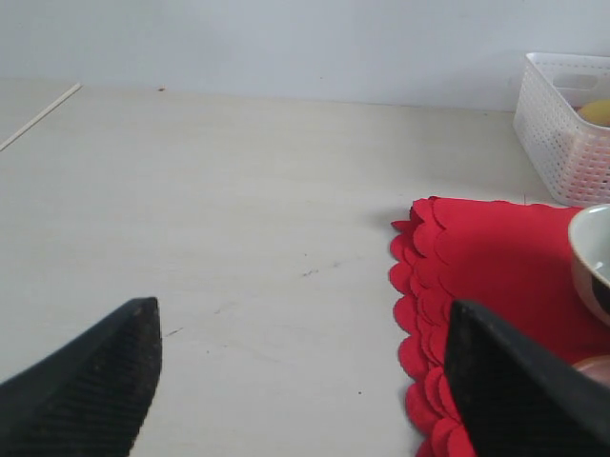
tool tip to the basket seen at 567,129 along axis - 31.4 centimetres.
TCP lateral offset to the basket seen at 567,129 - Right: 23.1 centimetres.
